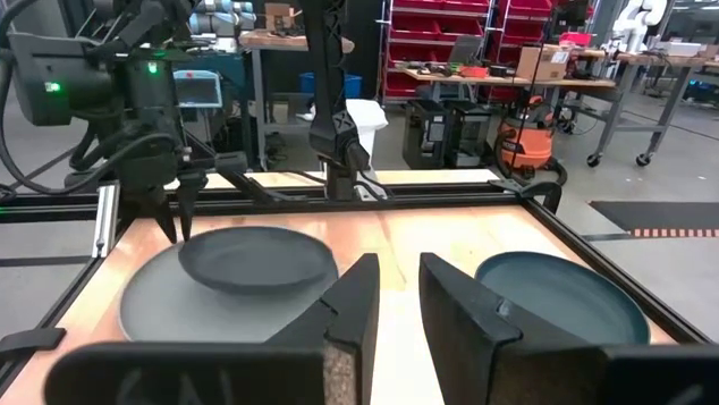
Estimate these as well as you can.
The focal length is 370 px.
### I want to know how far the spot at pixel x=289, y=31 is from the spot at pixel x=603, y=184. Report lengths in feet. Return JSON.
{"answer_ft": 8.3}

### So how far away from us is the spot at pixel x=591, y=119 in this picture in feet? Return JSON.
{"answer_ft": 12.7}

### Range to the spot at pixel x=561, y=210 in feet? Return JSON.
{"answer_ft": 7.7}

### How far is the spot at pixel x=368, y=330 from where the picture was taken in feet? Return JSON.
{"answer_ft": 0.2}

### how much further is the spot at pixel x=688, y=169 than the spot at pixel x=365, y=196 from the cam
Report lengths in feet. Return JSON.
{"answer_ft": 7.8}

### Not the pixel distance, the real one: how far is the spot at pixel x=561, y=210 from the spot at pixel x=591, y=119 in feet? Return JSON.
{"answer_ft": 7.0}

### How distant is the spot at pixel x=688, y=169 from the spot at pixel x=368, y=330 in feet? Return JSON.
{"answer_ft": 13.3}

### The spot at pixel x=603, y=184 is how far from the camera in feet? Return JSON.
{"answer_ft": 9.0}

